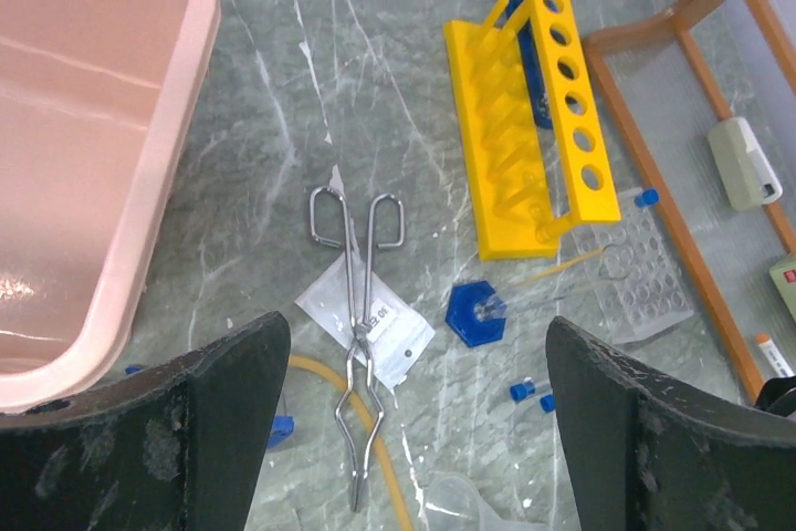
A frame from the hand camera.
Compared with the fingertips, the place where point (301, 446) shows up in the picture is lower.
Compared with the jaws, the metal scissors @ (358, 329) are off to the left.
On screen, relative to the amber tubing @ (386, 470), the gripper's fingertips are higher.
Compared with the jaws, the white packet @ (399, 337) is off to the left.
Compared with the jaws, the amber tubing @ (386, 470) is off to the left.
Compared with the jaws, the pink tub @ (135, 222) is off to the left.
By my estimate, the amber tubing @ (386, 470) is 34 cm from the camera.
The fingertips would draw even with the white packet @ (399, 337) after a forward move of 11 cm.
